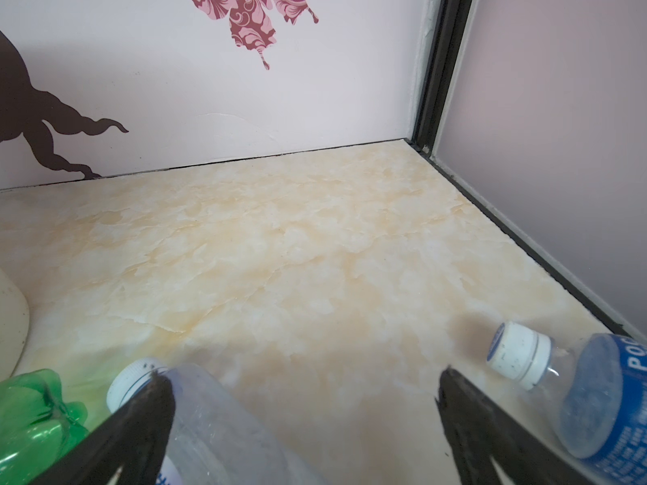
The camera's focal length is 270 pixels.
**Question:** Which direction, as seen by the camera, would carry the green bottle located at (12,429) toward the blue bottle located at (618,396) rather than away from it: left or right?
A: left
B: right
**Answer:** B

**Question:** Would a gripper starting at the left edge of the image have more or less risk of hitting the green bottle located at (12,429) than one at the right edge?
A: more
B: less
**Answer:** A

